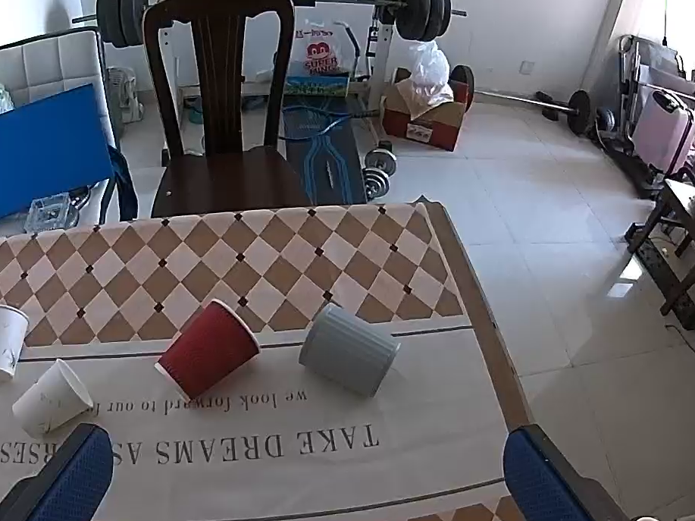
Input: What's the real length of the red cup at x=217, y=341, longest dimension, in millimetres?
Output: Measured end to end, the red cup at x=217, y=341 is approximately 109 millimetres.
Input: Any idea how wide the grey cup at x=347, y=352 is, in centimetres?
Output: The true width of the grey cup at x=347, y=352 is 10.3 centimetres.
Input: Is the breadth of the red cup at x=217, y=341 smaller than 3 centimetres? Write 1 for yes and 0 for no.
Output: 0
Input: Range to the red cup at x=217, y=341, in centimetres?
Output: The distance between the lens and the red cup at x=217, y=341 is 54.1 centimetres.
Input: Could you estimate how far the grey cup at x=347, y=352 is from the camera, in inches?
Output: From the viewpoint of this photo, the grey cup at x=347, y=352 is 21.3 inches away.
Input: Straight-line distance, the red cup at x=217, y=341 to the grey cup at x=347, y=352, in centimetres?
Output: As the crow flies, the red cup at x=217, y=341 to the grey cup at x=347, y=352 is 15.3 centimetres.
